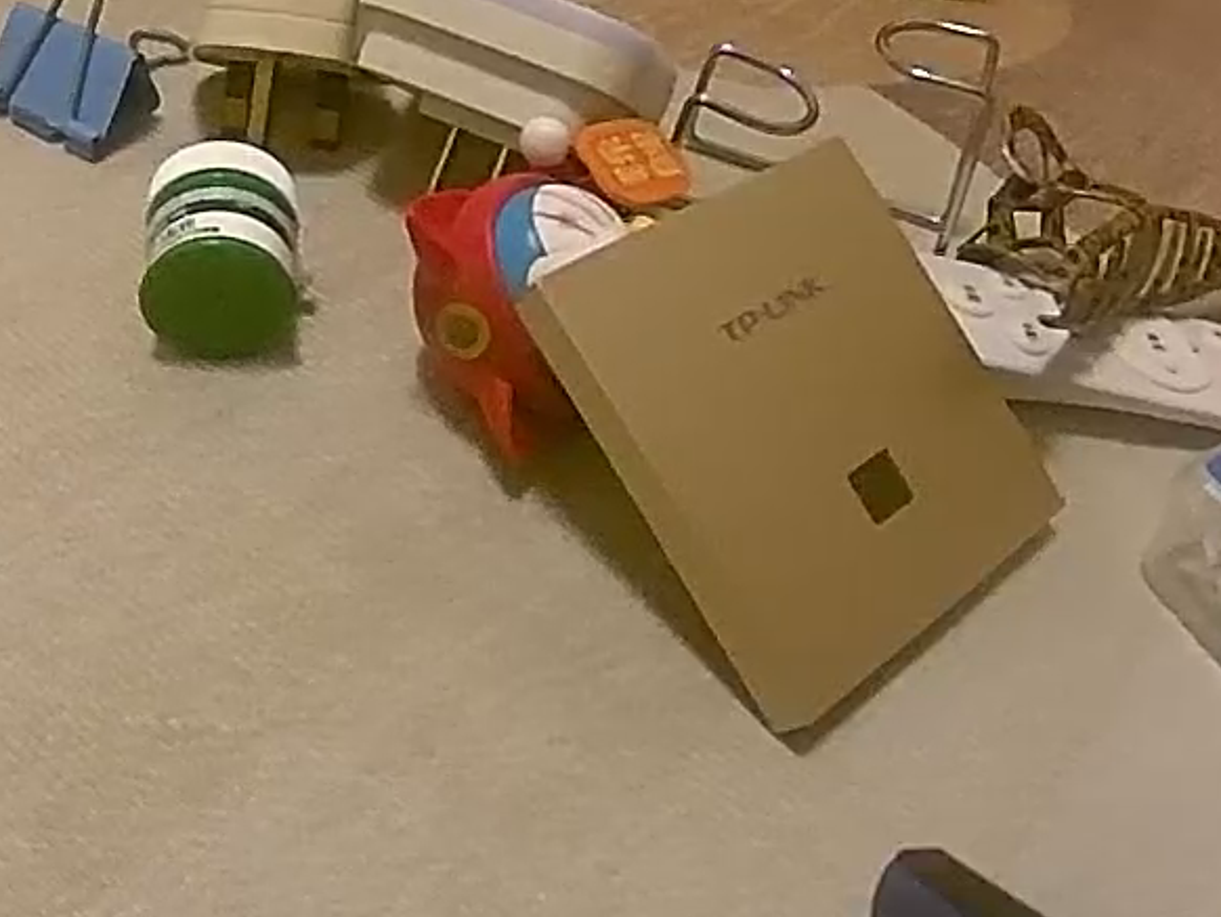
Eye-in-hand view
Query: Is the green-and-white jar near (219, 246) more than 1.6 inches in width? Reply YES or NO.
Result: NO
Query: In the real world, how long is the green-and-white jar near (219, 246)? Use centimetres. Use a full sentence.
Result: At its longest, the green-and-white jar near (219, 246) measures roughly 4 centimetres.
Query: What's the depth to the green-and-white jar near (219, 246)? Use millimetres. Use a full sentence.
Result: The depth of the green-and-white jar near (219, 246) is 287 millimetres.
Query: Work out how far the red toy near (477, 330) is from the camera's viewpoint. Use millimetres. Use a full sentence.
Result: The red toy near (477, 330) appears at a camera distance of 279 millimetres.
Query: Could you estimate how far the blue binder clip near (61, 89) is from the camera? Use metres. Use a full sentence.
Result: In this image, the depth of the blue binder clip near (61, 89) is roughly 0.34 metres.
